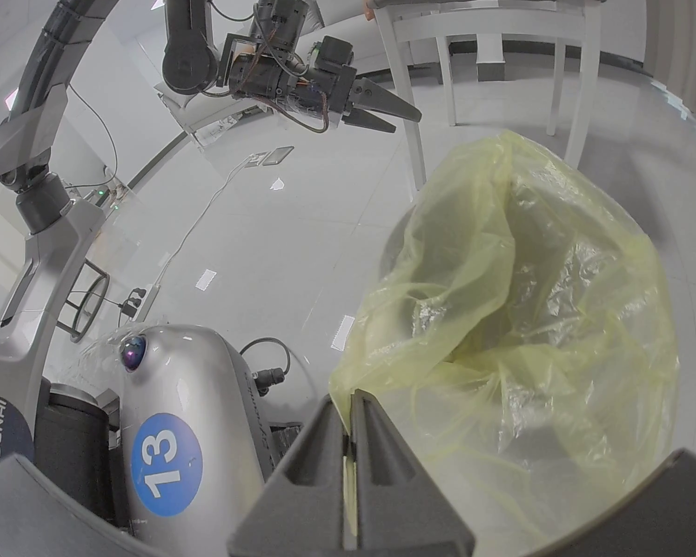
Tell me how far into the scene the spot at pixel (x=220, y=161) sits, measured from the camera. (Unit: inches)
51.6

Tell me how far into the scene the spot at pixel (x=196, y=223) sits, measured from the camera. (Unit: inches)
37.2

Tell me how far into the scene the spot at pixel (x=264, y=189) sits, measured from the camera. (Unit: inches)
34.2

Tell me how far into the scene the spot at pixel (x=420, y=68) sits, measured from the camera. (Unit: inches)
40.9

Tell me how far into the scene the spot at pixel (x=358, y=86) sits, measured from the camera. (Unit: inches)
7.9

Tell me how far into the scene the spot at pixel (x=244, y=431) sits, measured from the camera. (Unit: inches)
7.4

